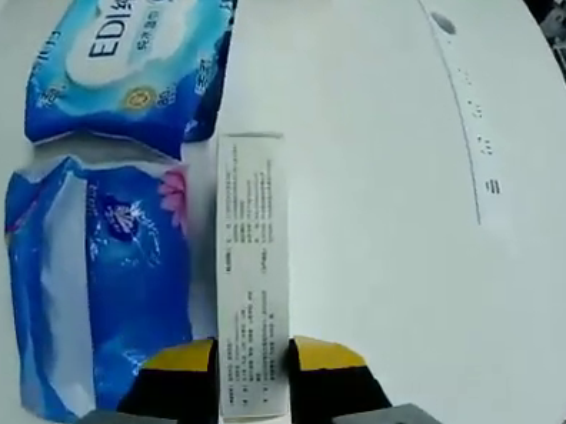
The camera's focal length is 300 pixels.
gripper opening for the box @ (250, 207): 1 in
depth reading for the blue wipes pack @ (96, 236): 4 in
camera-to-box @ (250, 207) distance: 5 in
